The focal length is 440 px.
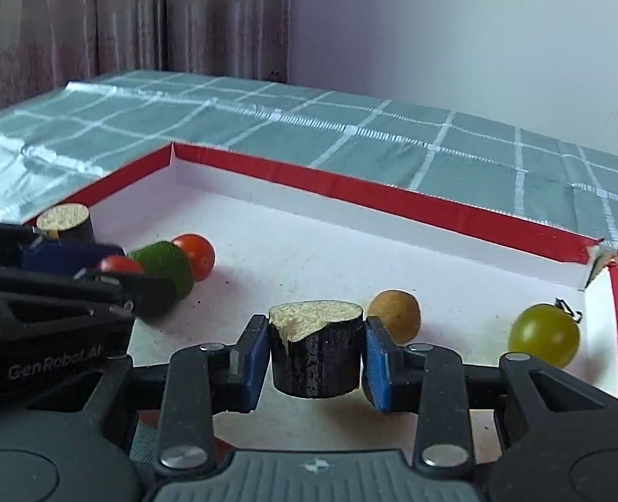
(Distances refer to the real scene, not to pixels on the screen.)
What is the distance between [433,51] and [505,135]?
63.8cm

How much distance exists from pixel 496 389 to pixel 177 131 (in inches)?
16.74

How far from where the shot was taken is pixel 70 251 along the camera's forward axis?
0.556 feet

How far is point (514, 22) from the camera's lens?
857 millimetres

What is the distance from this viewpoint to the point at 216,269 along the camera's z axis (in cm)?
25.0

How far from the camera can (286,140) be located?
16.97 inches

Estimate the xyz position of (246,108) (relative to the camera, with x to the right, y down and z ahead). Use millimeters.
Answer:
(-73, -165, 497)

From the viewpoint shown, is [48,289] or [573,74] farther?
[573,74]

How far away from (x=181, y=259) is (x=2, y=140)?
384mm

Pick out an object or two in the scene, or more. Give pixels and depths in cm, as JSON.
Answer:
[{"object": "eggplant chunk", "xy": [316, 346], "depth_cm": 12.4}, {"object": "red tray", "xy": [383, 193], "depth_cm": 27.5}]

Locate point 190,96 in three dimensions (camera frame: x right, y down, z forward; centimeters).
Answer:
(-15.1, -19.4, 52.4)

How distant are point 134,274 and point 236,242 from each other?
0.351 feet

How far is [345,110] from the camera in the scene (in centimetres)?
53.2

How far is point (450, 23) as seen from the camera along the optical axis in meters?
0.957

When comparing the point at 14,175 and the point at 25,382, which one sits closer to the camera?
the point at 25,382

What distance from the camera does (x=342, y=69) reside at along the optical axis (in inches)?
47.61

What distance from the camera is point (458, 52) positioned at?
0.979m
